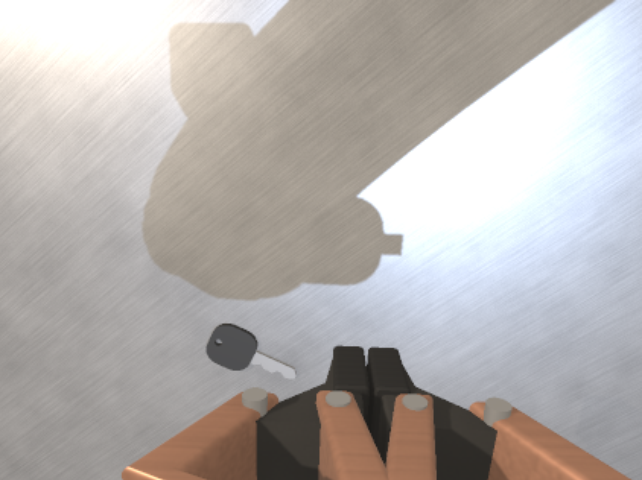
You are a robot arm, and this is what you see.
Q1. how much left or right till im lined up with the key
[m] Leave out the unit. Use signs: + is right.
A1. -0.057

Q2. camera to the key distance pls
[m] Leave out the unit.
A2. 0.254

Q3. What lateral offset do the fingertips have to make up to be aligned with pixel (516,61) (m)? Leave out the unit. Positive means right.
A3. +0.072

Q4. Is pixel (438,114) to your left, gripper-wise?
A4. no

